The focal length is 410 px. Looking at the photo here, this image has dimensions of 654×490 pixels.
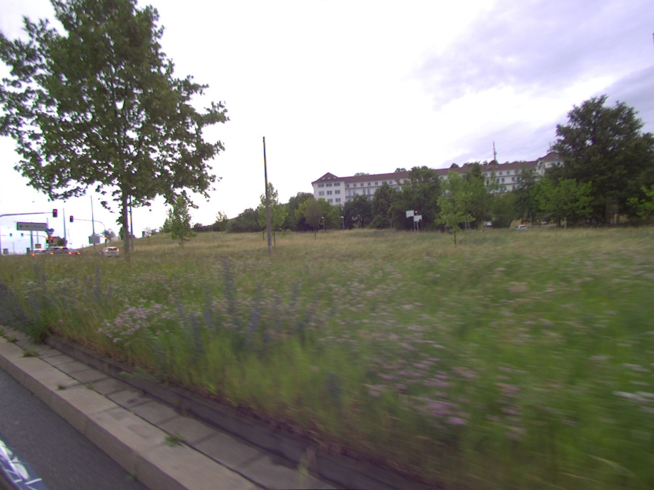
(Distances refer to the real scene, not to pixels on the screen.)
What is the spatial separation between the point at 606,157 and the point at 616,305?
55.6 m

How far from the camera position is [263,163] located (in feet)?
120

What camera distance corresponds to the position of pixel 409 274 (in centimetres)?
639

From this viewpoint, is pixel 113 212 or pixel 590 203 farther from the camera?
pixel 590 203

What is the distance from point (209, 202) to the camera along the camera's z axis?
51.9 ft

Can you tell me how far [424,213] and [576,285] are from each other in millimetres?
65171

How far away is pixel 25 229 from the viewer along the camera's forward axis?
99.0 ft

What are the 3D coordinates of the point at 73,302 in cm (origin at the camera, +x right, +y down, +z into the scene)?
(-437, 96, 698)

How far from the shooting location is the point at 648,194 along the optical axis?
119 feet

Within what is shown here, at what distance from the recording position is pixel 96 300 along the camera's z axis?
6.54 m

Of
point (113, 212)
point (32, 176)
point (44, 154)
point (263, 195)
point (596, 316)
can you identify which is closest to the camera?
point (596, 316)

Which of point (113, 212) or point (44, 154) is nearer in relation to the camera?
point (44, 154)

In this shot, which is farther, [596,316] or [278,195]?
[278,195]

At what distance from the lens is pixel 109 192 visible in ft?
45.6

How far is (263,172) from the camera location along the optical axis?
3667 cm

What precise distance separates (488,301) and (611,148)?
4976 cm

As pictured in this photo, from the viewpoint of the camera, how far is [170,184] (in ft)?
46.6

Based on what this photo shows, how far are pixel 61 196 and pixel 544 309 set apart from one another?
14.0 meters

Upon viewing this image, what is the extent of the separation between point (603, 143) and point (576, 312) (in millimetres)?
51176

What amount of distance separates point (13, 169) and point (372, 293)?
13.0 meters

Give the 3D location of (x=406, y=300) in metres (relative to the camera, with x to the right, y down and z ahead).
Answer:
(1.04, 0.71, 5.35)

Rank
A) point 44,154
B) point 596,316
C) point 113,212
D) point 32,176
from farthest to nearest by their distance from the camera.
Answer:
point 113,212, point 44,154, point 32,176, point 596,316

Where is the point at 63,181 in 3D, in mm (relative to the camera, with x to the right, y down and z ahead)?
(-8168, -1903, 12541)
